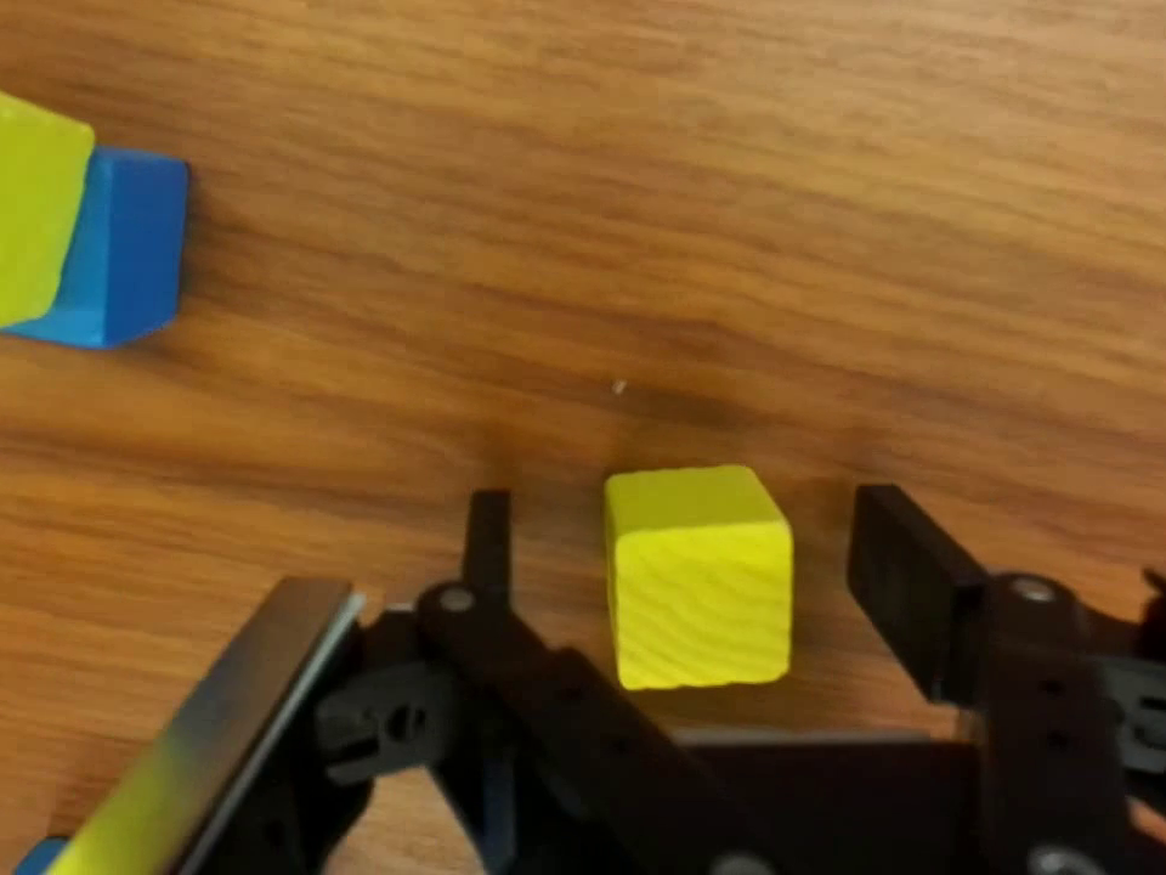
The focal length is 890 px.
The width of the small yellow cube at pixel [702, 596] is 3.0cm.
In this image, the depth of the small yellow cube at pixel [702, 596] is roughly 14.4cm.
